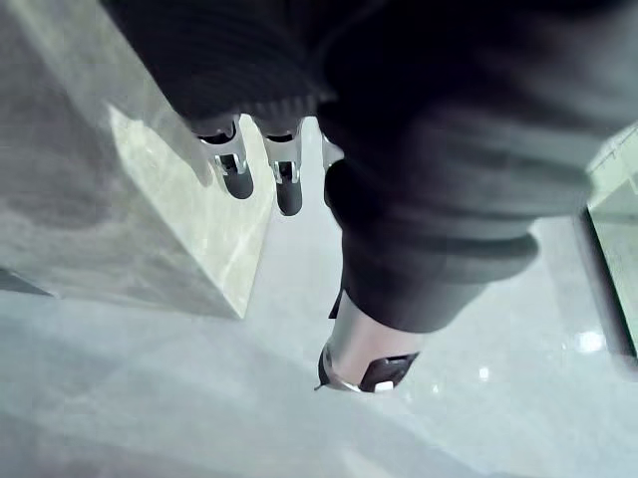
1. If I'm looking through this camera, how far away is the spot at pixel (156, 247)? No need to be exact. Reply in plain English.
The camera is 147 mm from the spot at pixel (156, 247).
2. the camera and the spot at pixel (157, 237) less than 200 mm apart? Write 1 for yes and 0 for no.
1
3. In this photo, does the spot at pixel (160, 270) lie less than 80 mm from the point the shot was taken from? Write 1 for yes and 0 for no.
0
4. How far into the scene is the spot at pixel (33, 172), counting from the camera? No need to be exact. Reply in plain English.
Approximately 105 mm.
5. Does the spot at pixel (109, 209) appear closer to the camera than the spot at pixel (220, 74) in this picture? Write 1 for yes and 0 for no.
0
6. What depth does the camera see the spot at pixel (42, 112) at? No need to be exact. Reply in plain English.
Maybe 83 mm.
